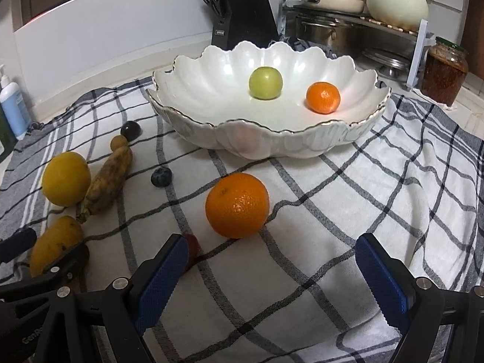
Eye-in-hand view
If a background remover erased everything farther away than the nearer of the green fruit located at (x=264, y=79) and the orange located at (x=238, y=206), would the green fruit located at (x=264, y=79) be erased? yes
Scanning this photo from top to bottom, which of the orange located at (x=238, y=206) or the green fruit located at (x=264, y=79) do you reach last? the orange
